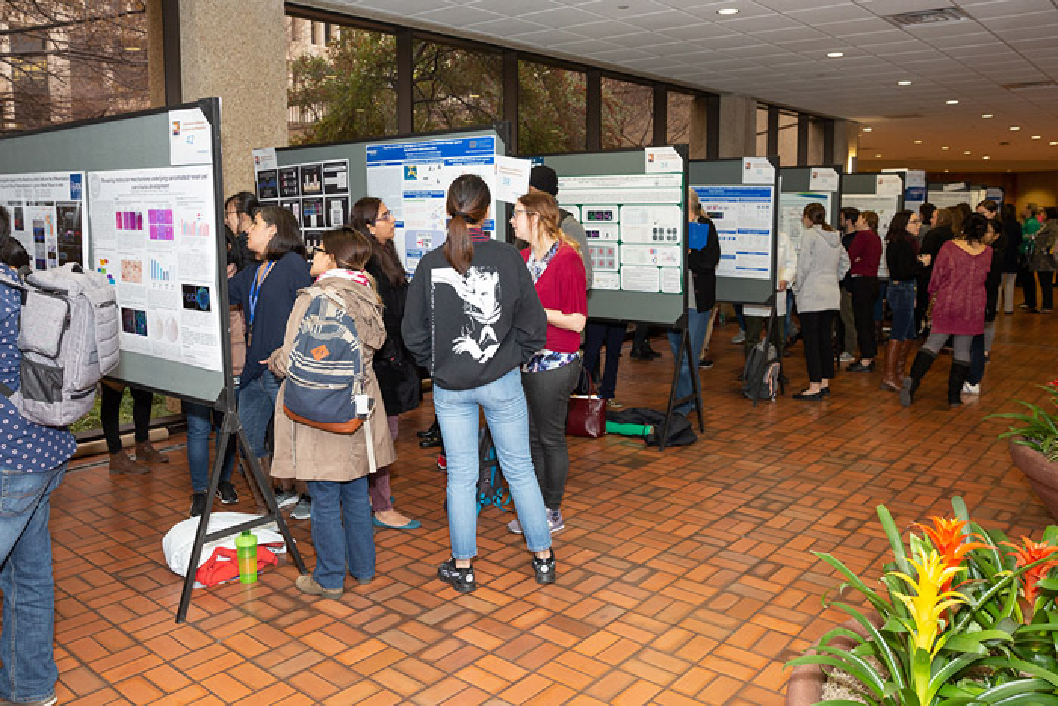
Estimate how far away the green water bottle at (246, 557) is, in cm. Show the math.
Edge pixels: (246, 530), (246, 583)
Real size ~ 22.5 cm
Size in pixels = 583 - 530 = 53 px
Focal length ~ 860 px
Depth = focal length * real size / size in pixels = 860 * 22.5 / 53 = 365.1 cm
